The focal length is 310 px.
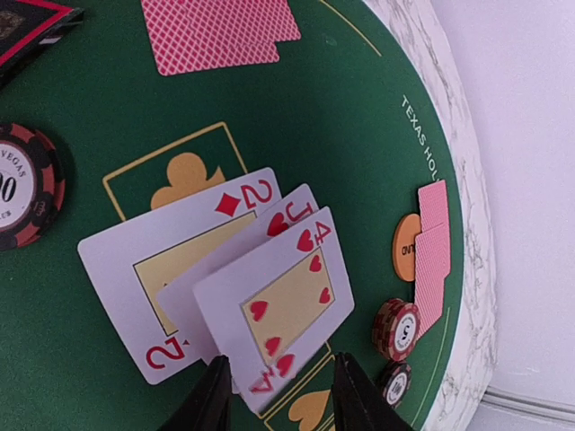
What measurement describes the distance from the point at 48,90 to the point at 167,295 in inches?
3.49

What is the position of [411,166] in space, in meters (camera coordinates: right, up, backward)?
(0.099, 0.035, -0.216)

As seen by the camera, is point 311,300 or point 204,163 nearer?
point 204,163

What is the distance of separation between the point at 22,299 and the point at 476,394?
23.76 inches

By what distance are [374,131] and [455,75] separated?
0.22 metres

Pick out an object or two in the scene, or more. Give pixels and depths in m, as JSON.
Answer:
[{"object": "green mat", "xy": [377, 117], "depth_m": 0.191}, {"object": "face-up cards", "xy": [260, 278], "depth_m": 0.128}]

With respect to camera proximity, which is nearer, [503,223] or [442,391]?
[442,391]

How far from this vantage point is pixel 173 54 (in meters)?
0.11

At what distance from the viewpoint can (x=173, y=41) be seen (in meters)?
0.11

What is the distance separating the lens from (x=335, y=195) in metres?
0.16

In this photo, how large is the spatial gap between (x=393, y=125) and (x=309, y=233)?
11.1 cm

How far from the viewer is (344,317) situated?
0.17 metres

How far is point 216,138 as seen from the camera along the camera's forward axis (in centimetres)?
12.3

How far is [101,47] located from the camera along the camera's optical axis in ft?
0.30

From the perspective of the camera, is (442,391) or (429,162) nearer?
(429,162)

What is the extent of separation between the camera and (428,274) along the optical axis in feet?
0.74

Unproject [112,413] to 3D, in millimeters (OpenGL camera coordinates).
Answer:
(-66, -79, -92)

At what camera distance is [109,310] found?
0.10 m
